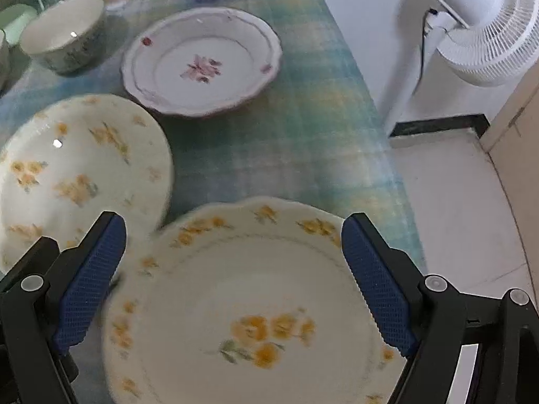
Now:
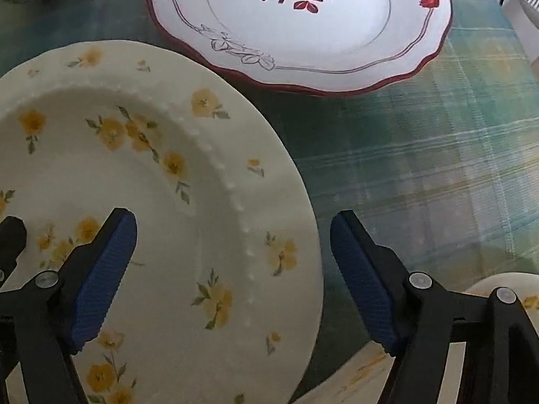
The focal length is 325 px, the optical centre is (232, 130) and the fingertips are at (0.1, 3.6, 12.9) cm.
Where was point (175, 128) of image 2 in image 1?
[125, 131]
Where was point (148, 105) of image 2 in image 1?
[116, 122]
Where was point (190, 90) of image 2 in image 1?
[132, 115]
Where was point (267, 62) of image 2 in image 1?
[168, 105]
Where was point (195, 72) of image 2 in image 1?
[136, 109]
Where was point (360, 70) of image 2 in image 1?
[209, 107]
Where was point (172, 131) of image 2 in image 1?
[124, 133]
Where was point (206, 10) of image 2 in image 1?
[150, 82]
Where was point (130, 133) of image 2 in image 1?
[107, 135]
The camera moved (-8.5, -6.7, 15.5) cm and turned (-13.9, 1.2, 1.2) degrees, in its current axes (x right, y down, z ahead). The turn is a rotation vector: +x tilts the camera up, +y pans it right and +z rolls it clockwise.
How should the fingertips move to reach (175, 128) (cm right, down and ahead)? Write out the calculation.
Same point in image 1: (125, 131)
Lens distortion: small
Corrected for the turn = (125, 131) rotated by (13.9, -1.2, -1.2) degrees = (113, 53)
Parallax in y = 53 - 128 = -75 px
Pixels from centre = 53 - 130 = -77 px
Depth = (focal length * move down - pixels from centre * move ahead) / parallax = (325 * (-6.7) - (-77) * 15.5) / (-75) = (-2177.5 - (-1193.5)) / (-75) = -984 / (-75) = 13.1 cm
Right of the camera = (x - centre x) * depth / focal length = (175 - 232) * 13.1 / 325 = -2.3 cm
Down from the camera = (y - centre y) * depth / focal length = (128 - 130) * 13.1 / 325 = -0.1 cm
Offset = (right, down, depth) - fingertips = (-2.3, -0.1, 13.1) - (0.1, 3.6, 12.9) = (-2.4, -3.7, 0.2) cm
Would closing now pinch that exact spot? no
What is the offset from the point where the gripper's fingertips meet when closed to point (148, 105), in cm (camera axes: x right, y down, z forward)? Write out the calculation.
Same point in image 1: (116, 122)
Lens distortion: small
Corrected for the turn = (116, 122) rotated by (13.9, -1.2, -1.2) degrees = (103, 43)
Parallax in y = 43 - 105 = -62 px
Pixels from centre = 43 - 130 = -87 px
Depth = (focal length * move down - pixels from centre * move ahead) / parallax = (325 * (-6.7) - (-87) * 15.5) / (-62) = (-2177.5 - (-1348.5)) / (-62) = -829 / (-62) = 13.4 cm
Right of the camera = (x - centre x) * depth / focal length = (148 - 232) * 13.4 / 325 = -3.5 cm
Down from the camera = (y - centre y) * depth / focal length = (105 - 130) * 13.4 / 325 = -1.0 cm
Offset = (right, down, depth) - fingertips = (-3.5, -1.0, 13.4) - (0.1, 3.6, 12.9) = (-3.6, -4.6, 0.5) cm
Would closing now pinch that exact spot? no
